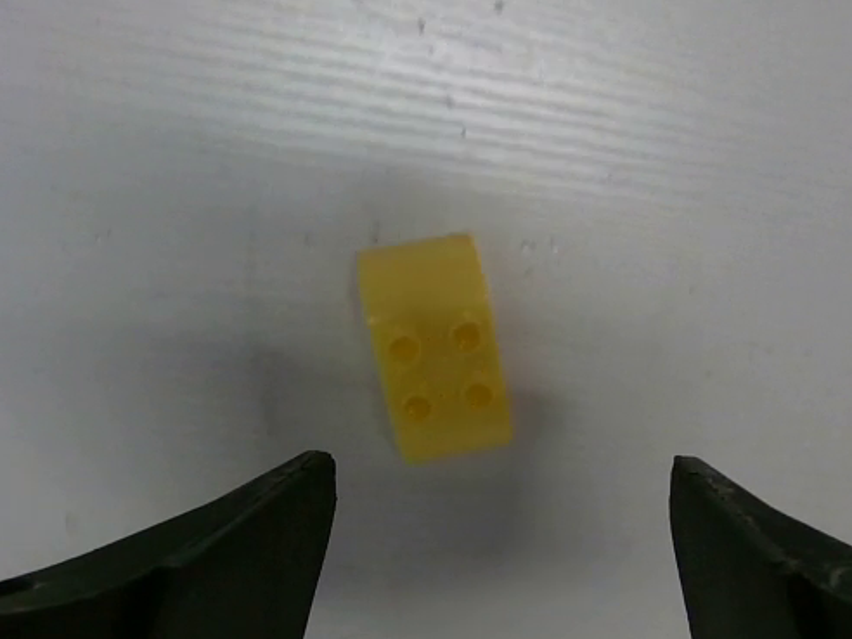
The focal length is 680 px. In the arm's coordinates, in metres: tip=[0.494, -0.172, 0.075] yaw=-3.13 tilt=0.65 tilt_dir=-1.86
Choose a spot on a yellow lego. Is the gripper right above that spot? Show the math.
Yellow lego: at (433, 369)
Where the gripper would land: (475, 419)
Error right in the image ≈ -0.011 m
Error up in the image ≈ 0.014 m
Image right, in the arm's axes = (cos(yaw), sin(yaw)) = (cos(-3.13), sin(-3.13)) = (-1.000, -0.012)
Image up, in the arm's axes = (-sin(yaw), cos(yaw)) = (0.012, -1.000)
Move = error right · image right + error up · image up = -0.011 · (-1.000, -0.012) + 0.014 · (0.012, -1.000) = (0.011, -0.014) m
New position = tip + move = (0.494, -0.172) + (0.011, -0.014) = (0.505, -0.186) m
Length of the move = √(0.011² + (-0.014)²) = 0.018 m
Lined up (within 0.02 m)? 0.018 < 0.02, so yes
